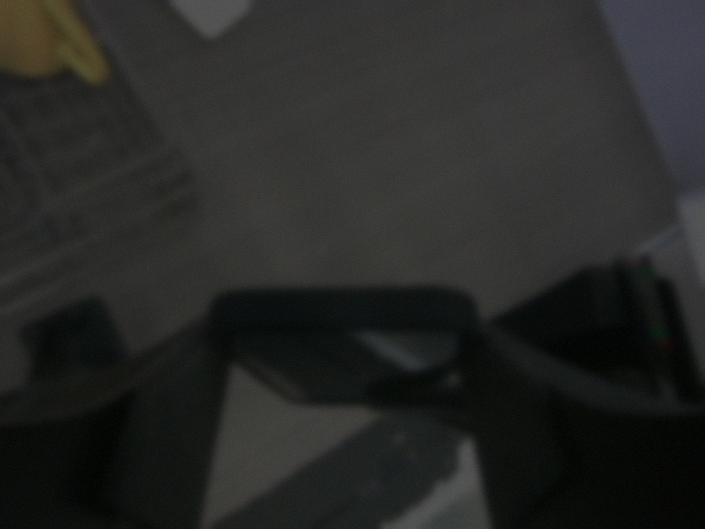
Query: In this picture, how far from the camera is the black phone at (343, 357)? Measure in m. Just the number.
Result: 0.132
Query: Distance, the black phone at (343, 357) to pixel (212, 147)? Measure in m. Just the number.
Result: 0.360
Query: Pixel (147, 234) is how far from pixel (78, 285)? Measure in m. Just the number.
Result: 0.075
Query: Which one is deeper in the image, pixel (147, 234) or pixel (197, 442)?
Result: pixel (147, 234)
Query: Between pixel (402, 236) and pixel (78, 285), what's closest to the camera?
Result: pixel (78, 285)
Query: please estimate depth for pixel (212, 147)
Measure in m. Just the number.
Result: 0.431
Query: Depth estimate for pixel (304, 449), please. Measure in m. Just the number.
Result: 0.438
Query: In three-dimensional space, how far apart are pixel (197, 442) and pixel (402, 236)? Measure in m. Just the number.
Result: 0.396
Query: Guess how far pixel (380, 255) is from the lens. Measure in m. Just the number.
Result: 0.476
